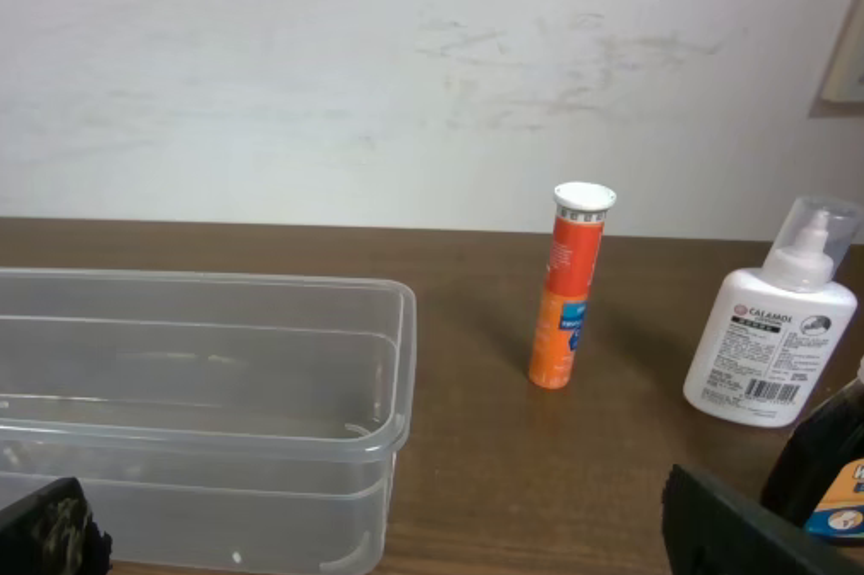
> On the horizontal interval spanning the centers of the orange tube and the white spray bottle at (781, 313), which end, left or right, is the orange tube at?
left
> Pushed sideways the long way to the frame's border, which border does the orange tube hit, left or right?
left
